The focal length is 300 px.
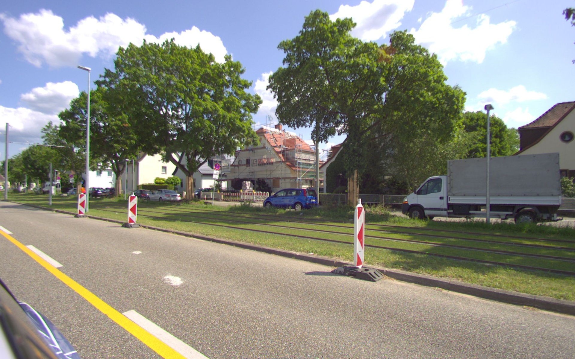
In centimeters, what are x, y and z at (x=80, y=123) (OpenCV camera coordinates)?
(-2441, -648, 3598)

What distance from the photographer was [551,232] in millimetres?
9662

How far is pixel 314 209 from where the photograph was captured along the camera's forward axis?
52.3ft

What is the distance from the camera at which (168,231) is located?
10.00 metres

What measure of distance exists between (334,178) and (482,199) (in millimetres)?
20693

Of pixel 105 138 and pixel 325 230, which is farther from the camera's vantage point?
pixel 105 138

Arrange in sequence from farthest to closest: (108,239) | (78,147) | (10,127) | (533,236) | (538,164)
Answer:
(78,147)
(10,127)
(538,164)
(533,236)
(108,239)

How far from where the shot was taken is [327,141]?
1959cm

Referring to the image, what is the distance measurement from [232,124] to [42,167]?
196 ft

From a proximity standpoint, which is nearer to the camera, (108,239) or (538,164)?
(108,239)

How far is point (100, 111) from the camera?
1381 inches

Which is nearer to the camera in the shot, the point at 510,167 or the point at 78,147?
the point at 510,167

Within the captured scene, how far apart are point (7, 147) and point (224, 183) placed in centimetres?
3023

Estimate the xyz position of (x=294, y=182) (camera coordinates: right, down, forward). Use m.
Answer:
(1.40, 0.46, 36.98)

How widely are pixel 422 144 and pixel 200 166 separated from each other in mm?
19289

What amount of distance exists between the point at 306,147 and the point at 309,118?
21998 millimetres

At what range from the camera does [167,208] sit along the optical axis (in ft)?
75.7

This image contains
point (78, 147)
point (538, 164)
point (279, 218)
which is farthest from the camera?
point (78, 147)

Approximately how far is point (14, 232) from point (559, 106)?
114 feet

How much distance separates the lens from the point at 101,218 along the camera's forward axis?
1435cm

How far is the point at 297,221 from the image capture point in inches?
552

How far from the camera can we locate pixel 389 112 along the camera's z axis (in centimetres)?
1416

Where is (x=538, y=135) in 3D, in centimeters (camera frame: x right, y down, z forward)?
(1980, -328, 2312)
